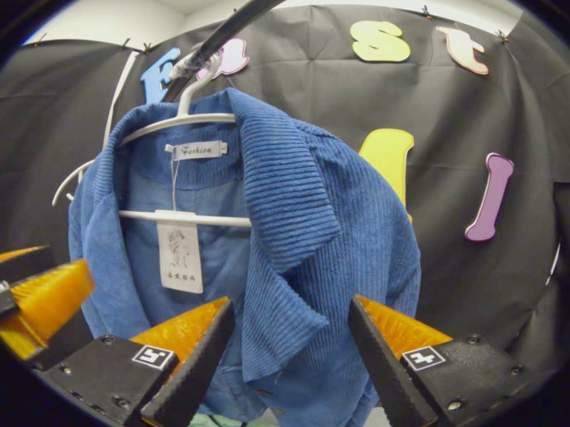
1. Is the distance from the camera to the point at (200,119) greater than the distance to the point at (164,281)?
no
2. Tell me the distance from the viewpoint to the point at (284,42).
~23.3 in
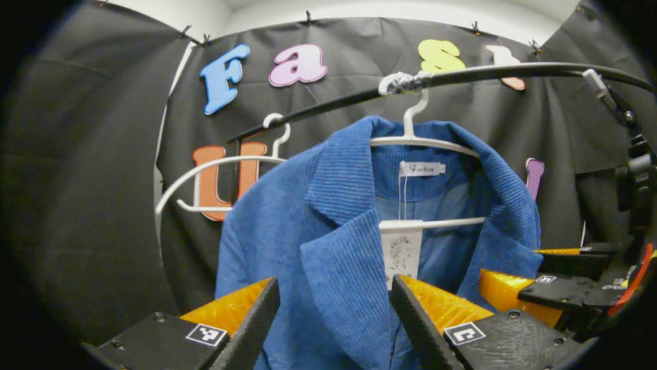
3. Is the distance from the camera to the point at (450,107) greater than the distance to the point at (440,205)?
yes
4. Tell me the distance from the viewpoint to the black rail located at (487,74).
~6.0 in
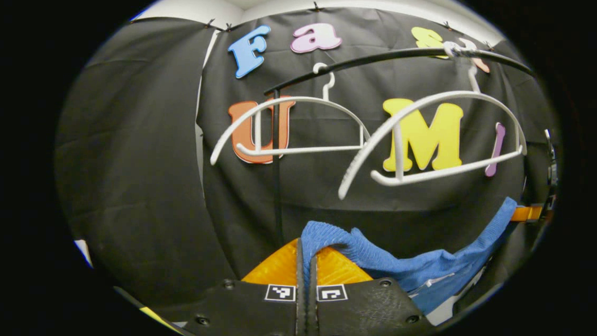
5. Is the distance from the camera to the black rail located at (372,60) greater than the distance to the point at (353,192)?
no
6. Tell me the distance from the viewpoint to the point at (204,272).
~24.4 in
